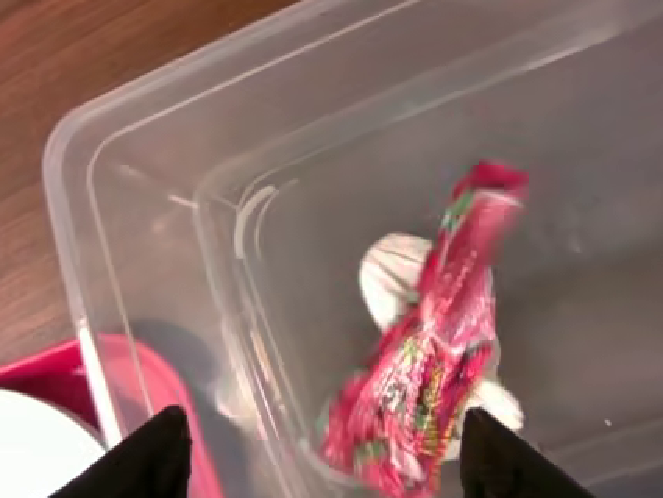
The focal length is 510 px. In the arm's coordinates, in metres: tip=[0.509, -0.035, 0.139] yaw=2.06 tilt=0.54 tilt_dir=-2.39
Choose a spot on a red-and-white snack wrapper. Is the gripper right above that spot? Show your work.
Red-and-white snack wrapper: at (423, 348)
Going straight down, the gripper lands at: (372, 349)
Gap right in the picture ≈ 0.022 m
Gap up in the picture ≈ 0.007 m
Picture right, in the arm's axes = (cos(yaw), sin(yaw)) = (cos(2.06), sin(2.06)) = (-0.470, 0.883)
Picture up, in the arm's axes = (-sin(yaw), cos(yaw)) = (-0.883, -0.470)
Move = gap right × picture right + gap up × picture up = 0.022 × (-0.470, 0.883) + 0.007 × (-0.883, -0.470) = (-0.017, 0.016) m
Target = tip + move = (0.509, -0.035) + (-0.017, 0.016) = (0.492, -0.019) m
Length of the move = √((-0.017)² + 0.016²) = 0.023 m
Lined up (within 0.02 m)? 0.023 ≥ 0.02, so no
